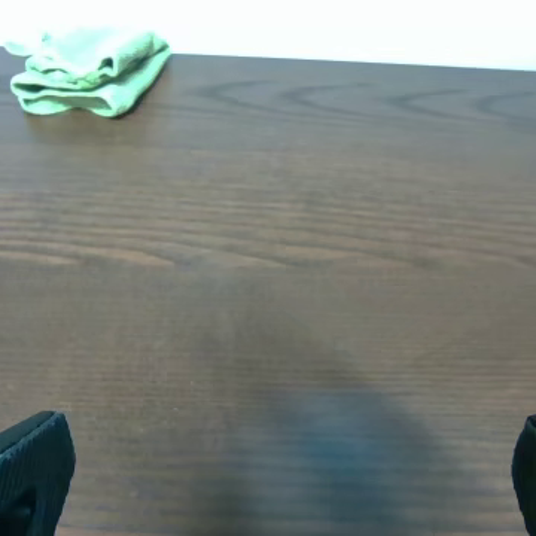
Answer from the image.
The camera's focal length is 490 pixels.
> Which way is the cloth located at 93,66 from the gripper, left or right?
To bring the tool in line with the cloth located at 93,66, nudge it left.
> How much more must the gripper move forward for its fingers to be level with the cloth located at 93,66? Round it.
The along-axis distance from the fingertips to the cloth located at 93,66 works out to 0.39 metres.
